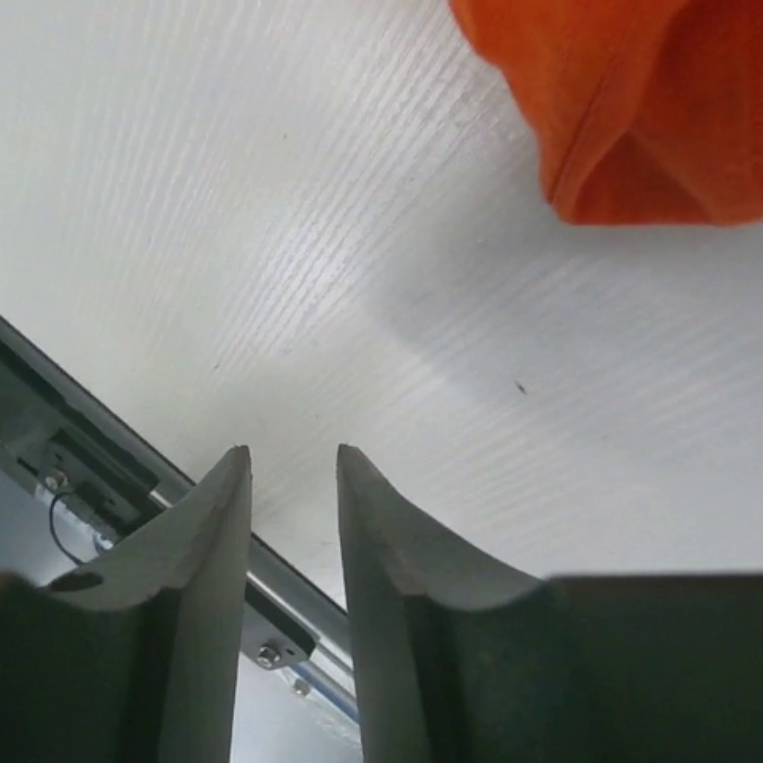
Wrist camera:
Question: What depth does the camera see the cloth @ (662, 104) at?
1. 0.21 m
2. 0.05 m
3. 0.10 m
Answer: 3

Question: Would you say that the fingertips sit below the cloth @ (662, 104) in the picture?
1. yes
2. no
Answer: 1

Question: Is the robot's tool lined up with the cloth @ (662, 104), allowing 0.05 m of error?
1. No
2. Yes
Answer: 1

